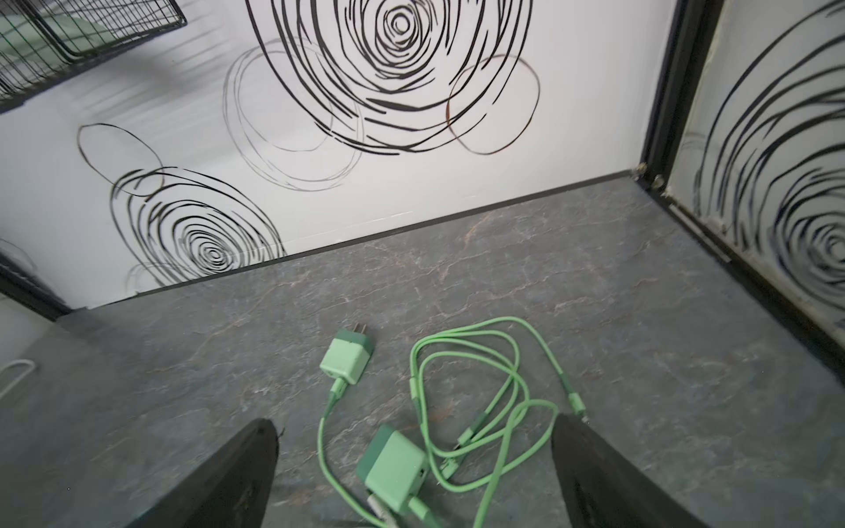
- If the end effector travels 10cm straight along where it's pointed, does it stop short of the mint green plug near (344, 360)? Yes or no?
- Yes.
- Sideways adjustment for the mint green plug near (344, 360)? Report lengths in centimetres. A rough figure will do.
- 7cm to the left, roughly.
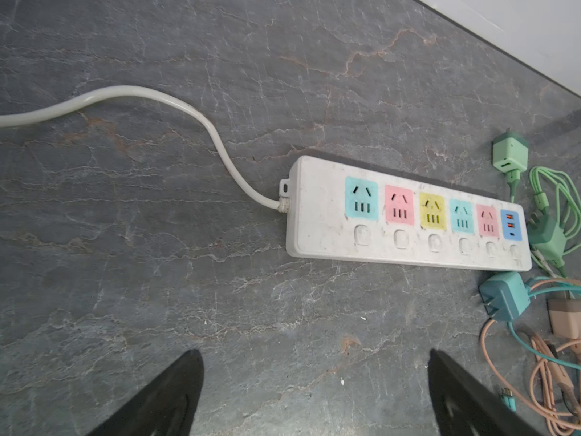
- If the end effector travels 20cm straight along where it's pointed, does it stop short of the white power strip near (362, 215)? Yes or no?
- No.
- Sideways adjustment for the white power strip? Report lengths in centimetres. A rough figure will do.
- 4cm to the right, roughly.
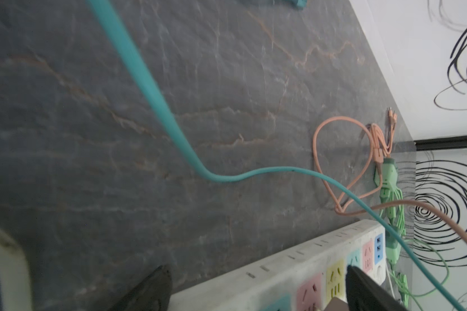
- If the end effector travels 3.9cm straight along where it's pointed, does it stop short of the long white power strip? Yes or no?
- No.
